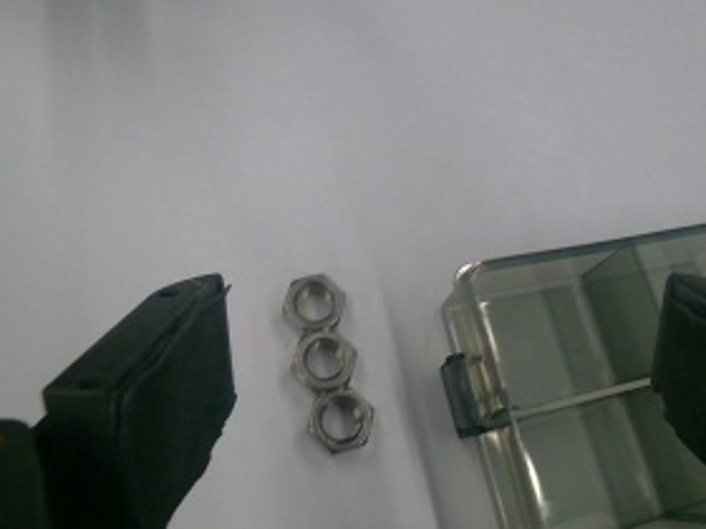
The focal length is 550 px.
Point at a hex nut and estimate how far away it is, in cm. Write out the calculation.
Pixel: (324, 346)
Edge pixels: (310, 388), (337, 334)
Size in pixels = sqrt((337 - 310)^2 + (388 - 334)^2) = 60 px
Physical size ≈ 2.1 cm
Distance = focal length * physical size / size in pixels = 550 * 2.1 / 60 = 19.2 cm
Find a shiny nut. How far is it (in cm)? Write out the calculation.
Pixel: (313, 306)
Edge pixels: (286, 303), (344, 303)
Size in pixels = 344 - 286 = 58 px
Physical size ≈ 2.0 cm
Distance = focal length * physical size / size in pixels = 550 * 2.0 / 58 = 19.0 cm
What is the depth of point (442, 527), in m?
0.18
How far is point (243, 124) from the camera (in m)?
0.22
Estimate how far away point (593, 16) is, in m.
0.28
